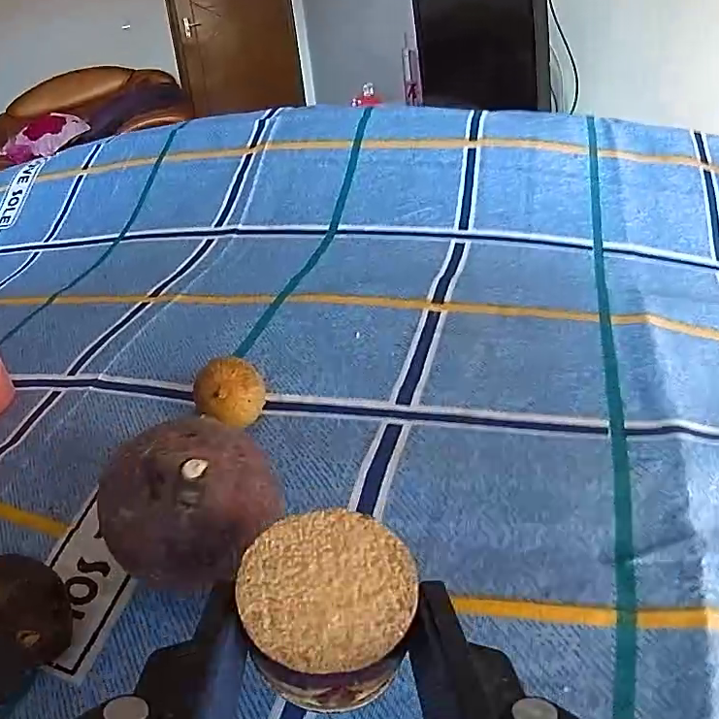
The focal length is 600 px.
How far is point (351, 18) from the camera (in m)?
2.689
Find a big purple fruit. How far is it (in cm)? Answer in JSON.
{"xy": [188, 505], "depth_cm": 14.0}
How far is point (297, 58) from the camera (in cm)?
372.6
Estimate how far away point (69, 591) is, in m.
0.171
